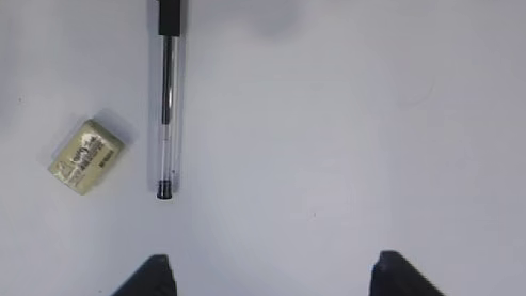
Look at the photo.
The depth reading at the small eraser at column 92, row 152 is 261mm.
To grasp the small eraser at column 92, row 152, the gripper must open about 23mm.
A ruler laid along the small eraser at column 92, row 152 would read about 34mm.
